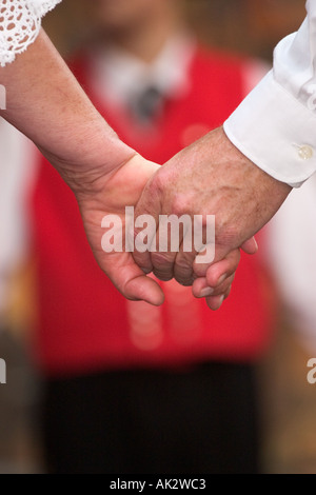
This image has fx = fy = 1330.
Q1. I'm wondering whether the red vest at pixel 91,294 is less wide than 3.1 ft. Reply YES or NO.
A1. YES.

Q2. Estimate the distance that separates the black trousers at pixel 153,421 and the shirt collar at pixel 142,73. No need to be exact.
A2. 2 ft.

